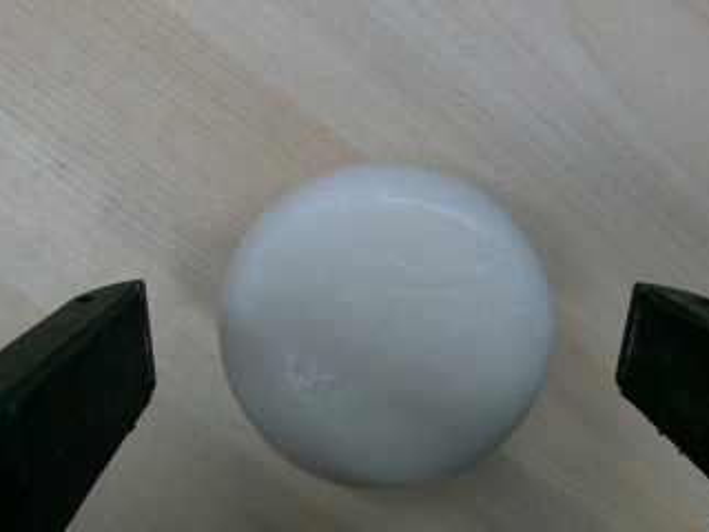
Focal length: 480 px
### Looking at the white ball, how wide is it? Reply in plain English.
The breadth of the white ball is about 6.9 centimeters.

